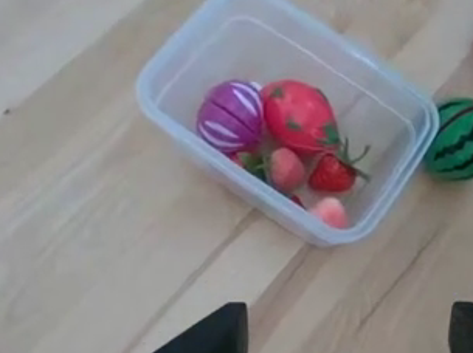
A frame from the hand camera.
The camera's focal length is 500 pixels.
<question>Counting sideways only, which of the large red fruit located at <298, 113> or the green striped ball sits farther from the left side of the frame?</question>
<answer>The green striped ball.</answer>
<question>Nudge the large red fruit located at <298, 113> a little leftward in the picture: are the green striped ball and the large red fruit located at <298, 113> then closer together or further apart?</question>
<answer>Further apart.</answer>
